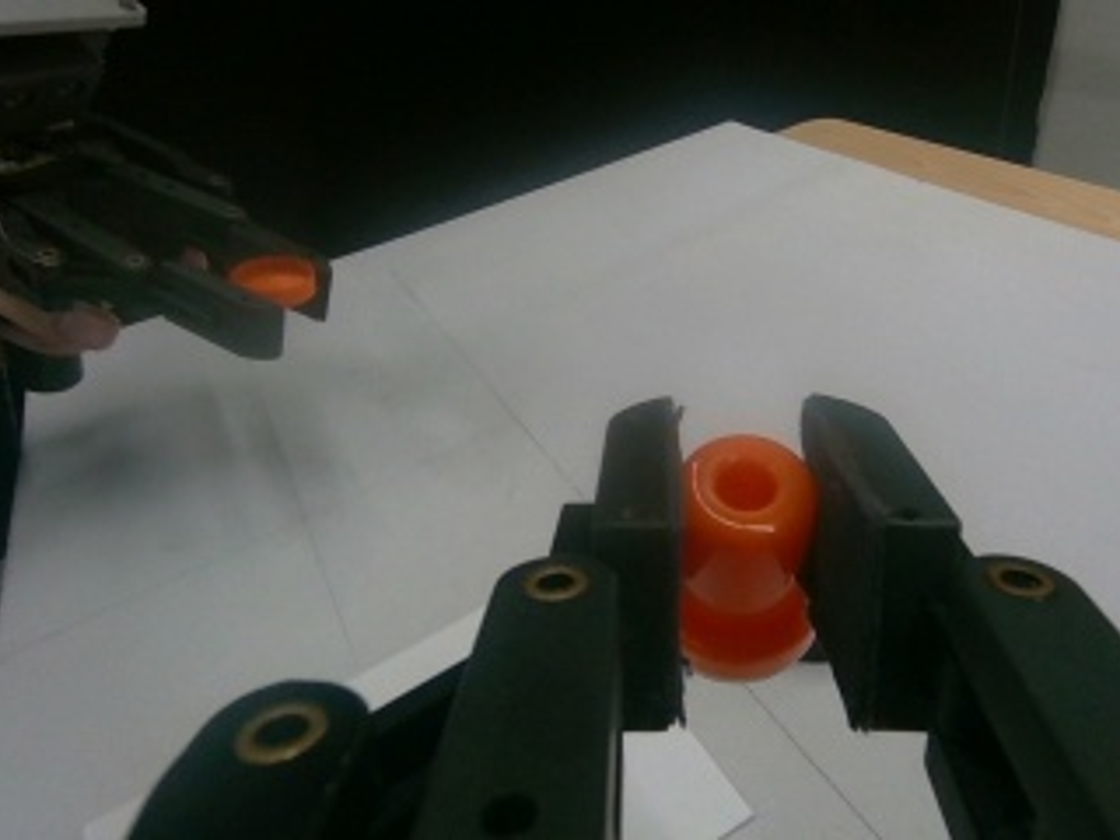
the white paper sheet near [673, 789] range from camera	7.6in
